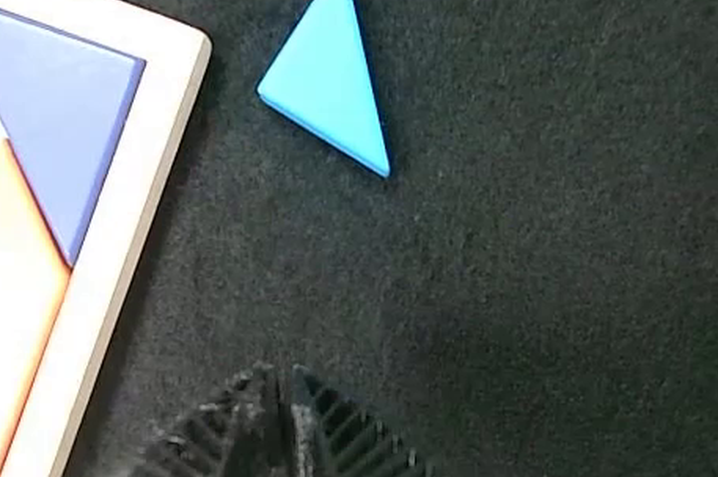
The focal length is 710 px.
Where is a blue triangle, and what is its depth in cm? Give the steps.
Position in the image: (327, 74)
Edges: (258, 92), (369, 67)
Size in the image = √((369 - 258)² + (92 - 67)²) = 114 px
Actual size ≈ 2.5 cm
Distance from the camera = focal length · actual size / size in the image = 710 · 2.5 / 114 = 15.6 cm
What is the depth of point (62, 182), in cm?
15.8
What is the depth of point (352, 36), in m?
0.15
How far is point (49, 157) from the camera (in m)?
0.16
